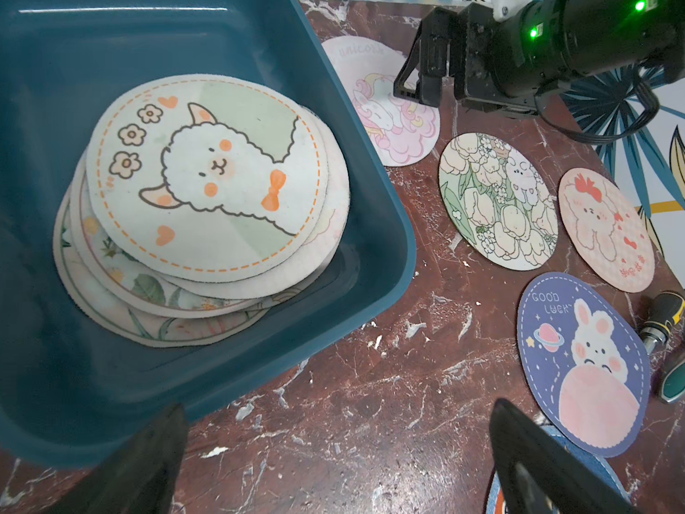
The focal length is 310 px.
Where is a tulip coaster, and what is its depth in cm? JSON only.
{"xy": [498, 200], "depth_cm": 38.4}
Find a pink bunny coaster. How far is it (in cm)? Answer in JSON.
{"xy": [605, 227], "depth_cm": 43.9}
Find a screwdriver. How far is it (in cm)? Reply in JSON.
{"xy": [669, 303], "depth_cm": 39.2}
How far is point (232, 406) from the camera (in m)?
0.219
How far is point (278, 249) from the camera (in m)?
0.239
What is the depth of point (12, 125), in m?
0.223
